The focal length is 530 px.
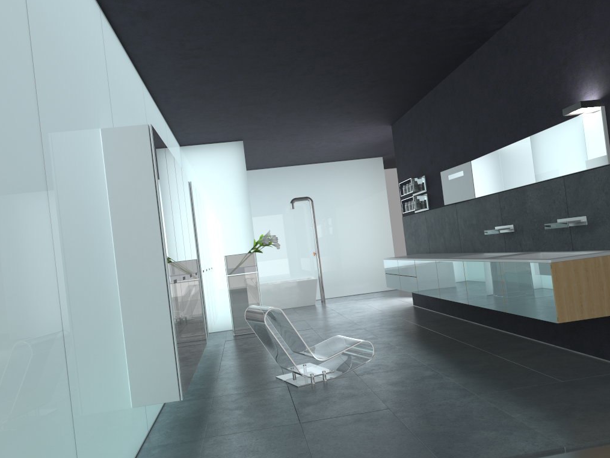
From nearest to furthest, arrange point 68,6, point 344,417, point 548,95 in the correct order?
point 68,6 → point 344,417 → point 548,95

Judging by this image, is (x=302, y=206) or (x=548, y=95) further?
(x=302, y=206)

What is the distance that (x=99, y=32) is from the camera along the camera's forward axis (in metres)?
4.65

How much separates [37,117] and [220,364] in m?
5.09

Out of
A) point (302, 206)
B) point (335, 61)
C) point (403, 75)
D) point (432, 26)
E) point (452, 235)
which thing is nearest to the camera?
point (432, 26)

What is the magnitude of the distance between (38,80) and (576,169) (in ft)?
15.6

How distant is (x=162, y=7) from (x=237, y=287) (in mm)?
5882

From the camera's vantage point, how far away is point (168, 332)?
4.22 metres

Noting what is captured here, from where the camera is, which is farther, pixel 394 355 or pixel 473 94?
pixel 473 94

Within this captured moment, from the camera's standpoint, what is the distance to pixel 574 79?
17.2 feet

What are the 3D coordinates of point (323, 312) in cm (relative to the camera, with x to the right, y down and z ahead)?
(41, 185, 1184)

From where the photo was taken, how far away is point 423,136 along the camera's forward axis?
9.46m

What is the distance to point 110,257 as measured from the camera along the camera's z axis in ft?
13.4

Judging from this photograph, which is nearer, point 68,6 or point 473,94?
point 68,6

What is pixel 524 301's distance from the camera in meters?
5.16

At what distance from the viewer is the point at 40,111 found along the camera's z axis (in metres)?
2.92

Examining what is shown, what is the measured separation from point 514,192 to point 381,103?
11.5 feet

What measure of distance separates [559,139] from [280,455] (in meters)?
4.15

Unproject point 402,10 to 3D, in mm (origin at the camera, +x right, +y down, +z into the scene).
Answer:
(1014, -2279, 5619)

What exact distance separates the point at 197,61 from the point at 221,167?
451 centimetres

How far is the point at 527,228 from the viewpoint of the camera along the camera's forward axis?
631 centimetres

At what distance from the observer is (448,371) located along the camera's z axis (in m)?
5.51

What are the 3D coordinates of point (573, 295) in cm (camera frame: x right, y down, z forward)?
(235, 59, 466)
